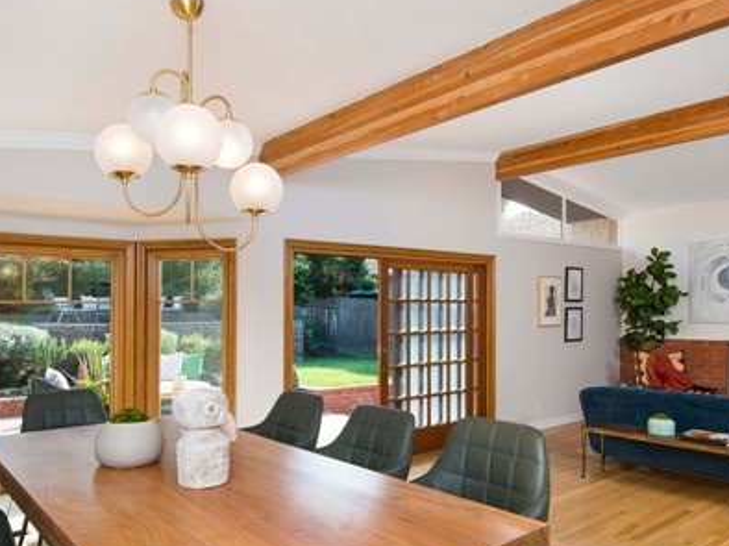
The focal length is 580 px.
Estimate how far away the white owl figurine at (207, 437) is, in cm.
195.2
